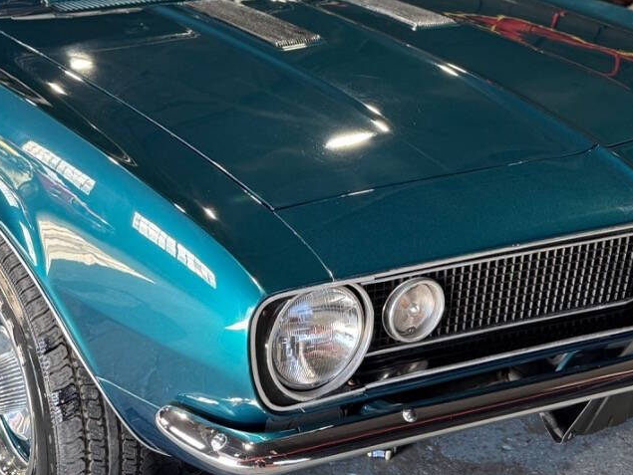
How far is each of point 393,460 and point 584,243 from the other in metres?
0.85

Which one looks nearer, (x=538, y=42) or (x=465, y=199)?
(x=465, y=199)

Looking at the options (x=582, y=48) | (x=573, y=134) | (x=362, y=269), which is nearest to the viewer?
(x=362, y=269)

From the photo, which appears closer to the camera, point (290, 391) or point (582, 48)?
point (290, 391)

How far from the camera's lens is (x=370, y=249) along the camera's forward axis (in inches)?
81.4

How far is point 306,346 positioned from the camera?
207 cm

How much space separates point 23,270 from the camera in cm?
236

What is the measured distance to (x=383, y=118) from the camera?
245 centimetres

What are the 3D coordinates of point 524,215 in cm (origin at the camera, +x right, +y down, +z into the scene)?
(37, -4, 222)

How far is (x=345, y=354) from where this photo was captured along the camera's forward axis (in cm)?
209

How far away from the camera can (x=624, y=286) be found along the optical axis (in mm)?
2382

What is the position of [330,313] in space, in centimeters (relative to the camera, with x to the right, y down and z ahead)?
(2, 12, 207)

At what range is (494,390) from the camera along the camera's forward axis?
2.22 m

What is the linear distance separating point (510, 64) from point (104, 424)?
1.19 m

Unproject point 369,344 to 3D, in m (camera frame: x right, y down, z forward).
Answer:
(0.09, 0.18, 2.12)

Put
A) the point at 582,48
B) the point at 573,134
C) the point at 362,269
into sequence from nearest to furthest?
the point at 362,269, the point at 573,134, the point at 582,48

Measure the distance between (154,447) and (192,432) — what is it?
0.17m

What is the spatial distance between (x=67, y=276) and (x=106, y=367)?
0.59 ft

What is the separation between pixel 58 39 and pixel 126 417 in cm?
102

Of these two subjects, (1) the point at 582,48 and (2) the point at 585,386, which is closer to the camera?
(2) the point at 585,386

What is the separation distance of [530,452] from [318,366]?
1.01 metres

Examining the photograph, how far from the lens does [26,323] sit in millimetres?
2320

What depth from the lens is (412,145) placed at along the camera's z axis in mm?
2354
